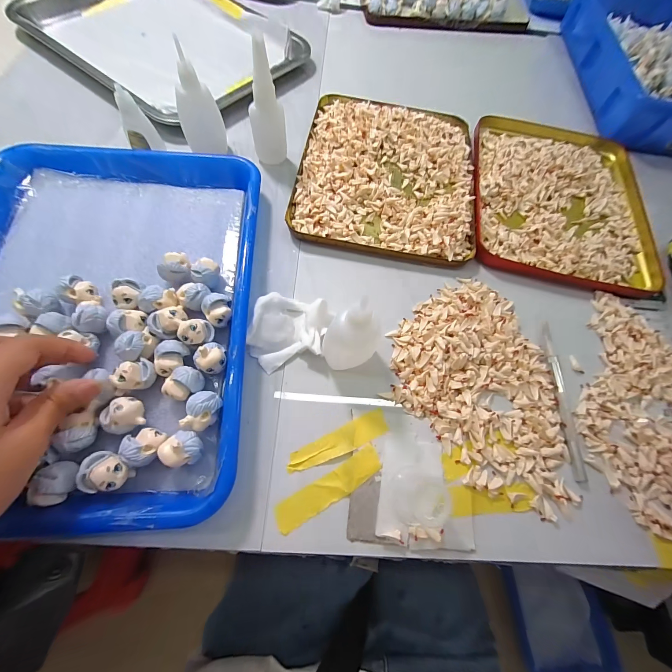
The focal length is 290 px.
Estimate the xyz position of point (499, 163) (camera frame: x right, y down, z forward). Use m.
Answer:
(0.203, -0.214, 0.359)

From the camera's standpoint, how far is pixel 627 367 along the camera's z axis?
265mm

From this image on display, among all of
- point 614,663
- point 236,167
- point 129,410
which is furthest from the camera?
point 614,663

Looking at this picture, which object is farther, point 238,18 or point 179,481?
point 238,18

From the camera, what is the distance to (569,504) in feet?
0.735

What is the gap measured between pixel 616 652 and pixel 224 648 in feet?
3.422

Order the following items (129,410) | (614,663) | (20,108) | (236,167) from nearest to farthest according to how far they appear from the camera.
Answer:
1. (129,410)
2. (236,167)
3. (20,108)
4. (614,663)

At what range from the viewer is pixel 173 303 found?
24.1 centimetres

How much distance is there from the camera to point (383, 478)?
21.7 centimetres

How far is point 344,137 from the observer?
1.142 ft

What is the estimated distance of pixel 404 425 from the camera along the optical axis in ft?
0.771

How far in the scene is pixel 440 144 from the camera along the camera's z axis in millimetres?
357

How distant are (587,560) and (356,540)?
17.2 centimetres

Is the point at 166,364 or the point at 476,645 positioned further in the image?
the point at 476,645

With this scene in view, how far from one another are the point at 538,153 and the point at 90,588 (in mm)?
1111

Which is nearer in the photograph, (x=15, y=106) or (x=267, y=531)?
(x=267, y=531)

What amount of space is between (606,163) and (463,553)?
1.670 feet

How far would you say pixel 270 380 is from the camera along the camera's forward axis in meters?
0.243

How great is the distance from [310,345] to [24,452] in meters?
0.174

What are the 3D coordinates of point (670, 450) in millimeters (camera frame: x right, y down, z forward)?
(280, 96, 242)

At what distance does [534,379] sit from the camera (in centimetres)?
25.6

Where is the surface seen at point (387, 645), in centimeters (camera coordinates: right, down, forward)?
(5.0, 29.9, 27.8)

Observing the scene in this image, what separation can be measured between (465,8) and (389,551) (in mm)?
793
